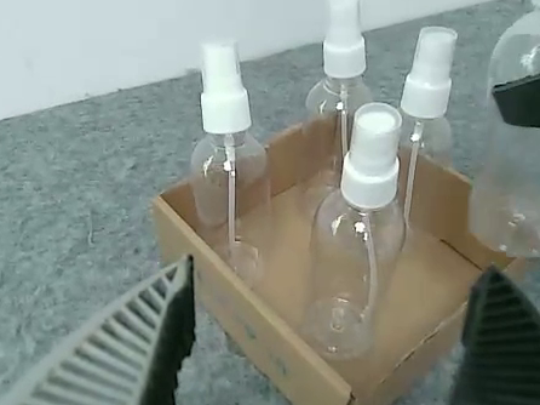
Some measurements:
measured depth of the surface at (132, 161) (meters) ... 0.481
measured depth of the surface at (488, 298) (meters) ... 0.107
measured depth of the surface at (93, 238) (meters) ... 0.419
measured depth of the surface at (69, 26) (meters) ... 0.521
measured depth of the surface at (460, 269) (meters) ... 0.394
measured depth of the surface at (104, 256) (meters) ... 0.408
